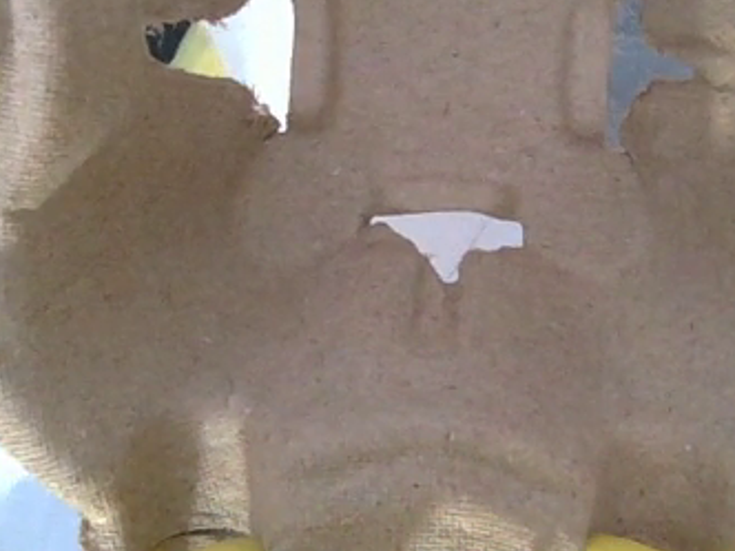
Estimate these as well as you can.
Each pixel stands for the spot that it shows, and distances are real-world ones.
- Could you work out the distance between pixel (722, 430) and pixel (324, 107)?
- 0.07 m
- For this image, determine the depth of pixel (654, 253).
- 0.11 m
- From this vantage point, how far off is pixel (632, 315)?
- 0.11 m
- So how far away from us is pixel (324, 107) in this picture?
- 0.12 m
- what depth is pixel (707, 229) at
- 0.10 m
- What's the camera's distance to pixel (206, 144)?
- 0.11 m
